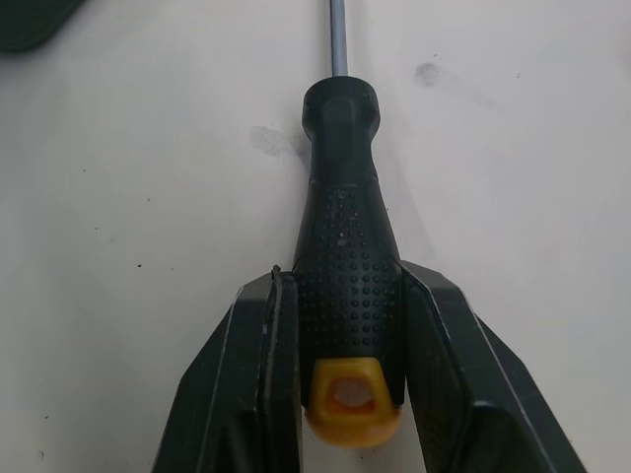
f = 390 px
From the look of it, the loose screwdriver at (339, 196) is 8.6 cm from the camera.
Measured from the camera, the surface at (360, 195) is 8.6 cm away.
The surface at (360, 195) lies at a distance from the loose screwdriver at (339, 196) of about 0.5 cm.
The camera's distance to the surface at (251, 194) comes out to 11.1 cm.
